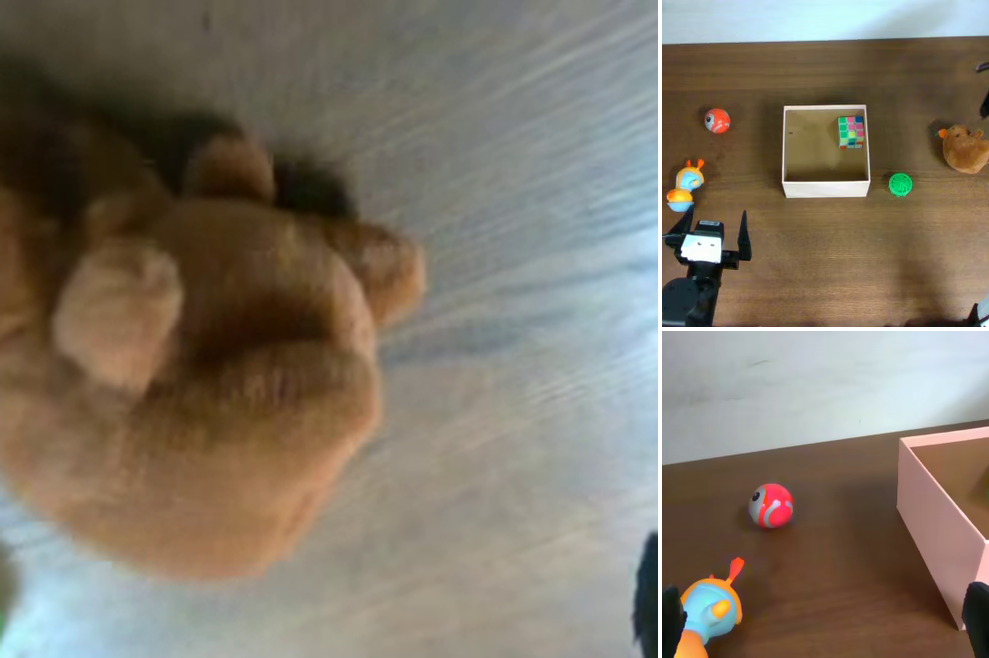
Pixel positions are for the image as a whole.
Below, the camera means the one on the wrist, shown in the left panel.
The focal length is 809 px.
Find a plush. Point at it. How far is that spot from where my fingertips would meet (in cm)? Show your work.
Where the fingertips would meet: at (261, 586), depth: about 9.5 cm
Plush: at (148, 366), depth: about 15.1 cm
Ahead = object depth - fingertip depth = 15.1 - 9.5 = 5.6 cm
Right of the fingertips: about -2.1 cm
Down from the fingertips: about -2.1 cm
Total distance = sqrt(ahead^2 + right^2 + down^2) = sqrt(5.6^2 + (-2.1)^2 + (-2.1)^2) = 6.3 cm
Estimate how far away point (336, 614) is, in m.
0.281
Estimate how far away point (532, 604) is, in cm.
27.5
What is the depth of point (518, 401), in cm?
24.1
